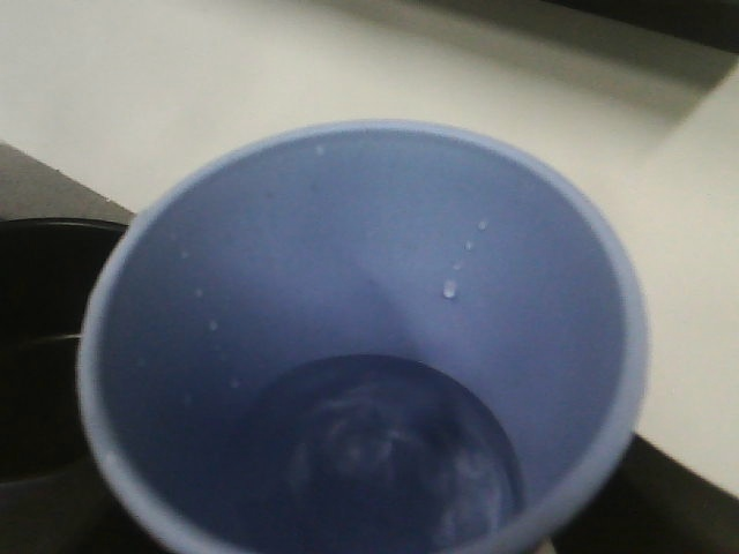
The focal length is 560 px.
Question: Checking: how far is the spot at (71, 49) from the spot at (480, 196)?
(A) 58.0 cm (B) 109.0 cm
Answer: A

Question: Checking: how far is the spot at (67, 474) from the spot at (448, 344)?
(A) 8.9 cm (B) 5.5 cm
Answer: A

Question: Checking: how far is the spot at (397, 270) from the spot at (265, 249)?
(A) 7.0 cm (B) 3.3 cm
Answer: B

